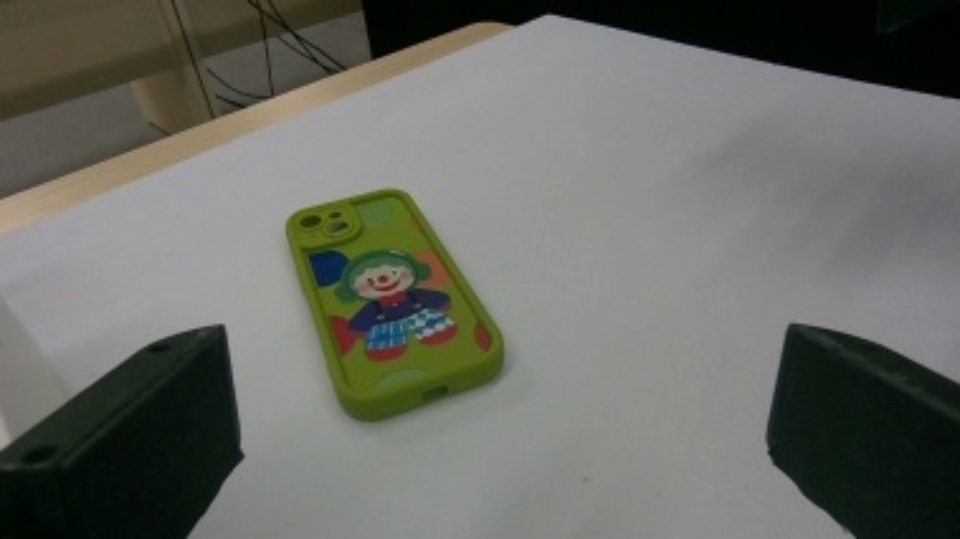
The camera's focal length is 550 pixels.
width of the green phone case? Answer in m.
0.078 m
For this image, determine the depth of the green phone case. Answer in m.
0.255 m
